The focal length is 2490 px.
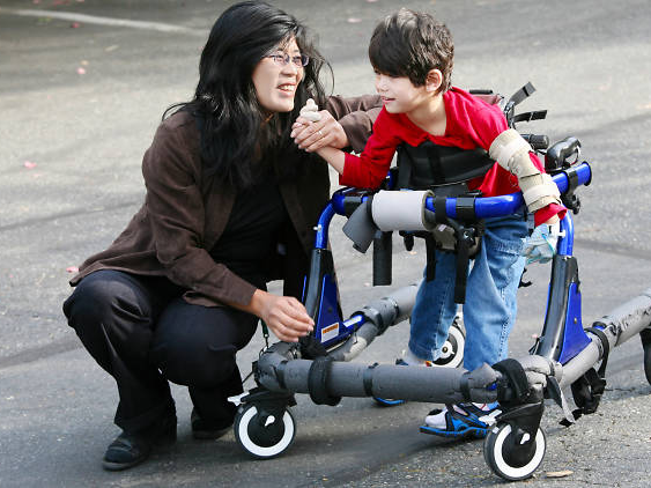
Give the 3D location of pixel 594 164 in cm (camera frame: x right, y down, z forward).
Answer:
(152, -45, 1410)

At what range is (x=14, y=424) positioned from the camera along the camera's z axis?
871 cm

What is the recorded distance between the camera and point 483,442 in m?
7.60

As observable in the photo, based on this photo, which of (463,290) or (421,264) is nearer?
(463,290)

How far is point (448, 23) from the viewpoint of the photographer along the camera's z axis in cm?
2202

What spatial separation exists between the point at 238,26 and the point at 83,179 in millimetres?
7470

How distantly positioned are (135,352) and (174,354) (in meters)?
0.14

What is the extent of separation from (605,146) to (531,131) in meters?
0.91

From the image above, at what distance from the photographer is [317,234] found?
303 inches

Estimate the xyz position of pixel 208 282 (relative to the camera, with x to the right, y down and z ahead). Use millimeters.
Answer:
(-359, 119, 7659)

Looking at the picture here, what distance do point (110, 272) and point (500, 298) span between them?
49.1 inches

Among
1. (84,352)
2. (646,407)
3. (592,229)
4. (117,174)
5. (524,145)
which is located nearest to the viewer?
(524,145)

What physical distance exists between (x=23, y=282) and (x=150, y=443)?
12.6ft

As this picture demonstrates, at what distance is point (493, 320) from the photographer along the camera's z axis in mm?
7530

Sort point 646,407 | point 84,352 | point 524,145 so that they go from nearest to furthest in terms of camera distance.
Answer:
point 524,145, point 646,407, point 84,352

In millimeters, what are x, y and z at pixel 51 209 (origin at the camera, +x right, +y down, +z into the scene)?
(-1527, -190, 13876)

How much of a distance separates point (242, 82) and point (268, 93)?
3.5 inches

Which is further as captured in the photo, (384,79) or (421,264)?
(421,264)

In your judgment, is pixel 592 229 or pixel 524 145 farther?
pixel 592 229

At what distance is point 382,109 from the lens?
7.81 meters

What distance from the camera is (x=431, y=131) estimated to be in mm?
7291

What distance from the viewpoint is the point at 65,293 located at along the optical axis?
11.3 meters

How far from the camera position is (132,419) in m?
7.79
